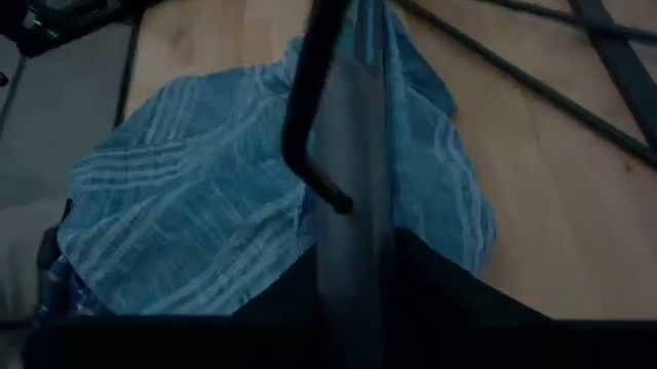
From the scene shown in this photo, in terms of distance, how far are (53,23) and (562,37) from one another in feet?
2.756

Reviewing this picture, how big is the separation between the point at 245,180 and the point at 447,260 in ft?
0.808

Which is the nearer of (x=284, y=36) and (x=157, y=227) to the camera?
(x=157, y=227)

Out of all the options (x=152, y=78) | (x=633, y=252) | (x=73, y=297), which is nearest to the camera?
(x=633, y=252)

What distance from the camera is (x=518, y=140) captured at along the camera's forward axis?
30.4cm

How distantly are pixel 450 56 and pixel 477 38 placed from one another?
3.4cm

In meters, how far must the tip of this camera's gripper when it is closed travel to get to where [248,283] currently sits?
0.195

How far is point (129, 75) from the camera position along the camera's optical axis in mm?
534

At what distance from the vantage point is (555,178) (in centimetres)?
28.3

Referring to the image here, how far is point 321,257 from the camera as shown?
0.253 feet

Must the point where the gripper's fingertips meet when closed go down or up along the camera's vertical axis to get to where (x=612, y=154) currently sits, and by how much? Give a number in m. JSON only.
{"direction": "up", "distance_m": 0.045}

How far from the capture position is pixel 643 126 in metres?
0.270

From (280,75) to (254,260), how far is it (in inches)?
7.75

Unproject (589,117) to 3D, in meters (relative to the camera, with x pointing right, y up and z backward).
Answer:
(0.225, 0.059, -0.285)

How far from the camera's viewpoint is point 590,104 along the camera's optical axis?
293 mm

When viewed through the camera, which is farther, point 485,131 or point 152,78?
point 152,78

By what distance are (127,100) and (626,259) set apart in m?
0.634

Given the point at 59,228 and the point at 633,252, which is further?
the point at 59,228

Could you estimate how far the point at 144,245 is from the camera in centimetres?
30.5

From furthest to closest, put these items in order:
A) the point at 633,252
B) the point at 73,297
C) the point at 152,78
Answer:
the point at 152,78, the point at 73,297, the point at 633,252

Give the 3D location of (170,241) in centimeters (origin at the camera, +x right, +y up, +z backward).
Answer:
(-14.7, -5.1, -30.2)

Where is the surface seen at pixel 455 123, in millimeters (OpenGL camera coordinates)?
(123, 62, -329)

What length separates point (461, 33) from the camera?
1.158ft

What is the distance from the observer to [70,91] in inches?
22.68

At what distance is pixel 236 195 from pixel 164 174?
0.141 metres

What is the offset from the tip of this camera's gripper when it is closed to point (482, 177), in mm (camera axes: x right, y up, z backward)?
(129, 26, -194)

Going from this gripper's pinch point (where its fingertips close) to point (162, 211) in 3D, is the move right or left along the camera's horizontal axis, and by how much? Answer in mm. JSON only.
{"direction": "left", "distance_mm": 165}
